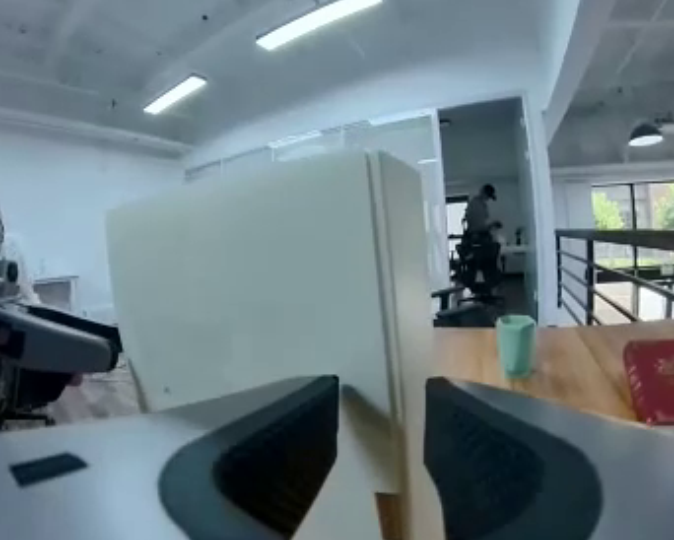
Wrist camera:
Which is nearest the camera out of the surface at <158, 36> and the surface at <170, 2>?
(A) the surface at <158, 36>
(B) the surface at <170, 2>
B
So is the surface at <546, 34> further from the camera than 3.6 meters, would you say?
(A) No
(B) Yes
A
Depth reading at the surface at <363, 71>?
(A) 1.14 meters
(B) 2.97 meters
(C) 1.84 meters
B
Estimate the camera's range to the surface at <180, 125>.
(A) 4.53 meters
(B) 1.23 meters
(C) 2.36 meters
A
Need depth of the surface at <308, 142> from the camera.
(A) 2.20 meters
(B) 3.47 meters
B
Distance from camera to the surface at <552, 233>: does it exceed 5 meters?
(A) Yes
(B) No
B
